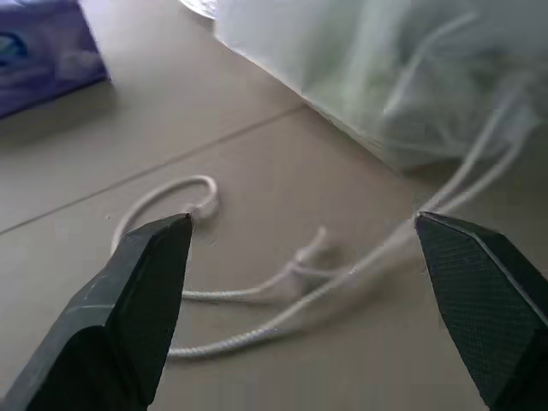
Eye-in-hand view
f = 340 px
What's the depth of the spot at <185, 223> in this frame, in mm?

95 millimeters

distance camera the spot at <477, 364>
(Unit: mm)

74 millimeters

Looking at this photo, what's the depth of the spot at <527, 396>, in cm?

6.3 centimeters

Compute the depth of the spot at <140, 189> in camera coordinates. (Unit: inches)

8.9 inches

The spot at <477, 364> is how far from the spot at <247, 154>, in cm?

19.3 centimeters

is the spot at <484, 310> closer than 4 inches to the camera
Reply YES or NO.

YES

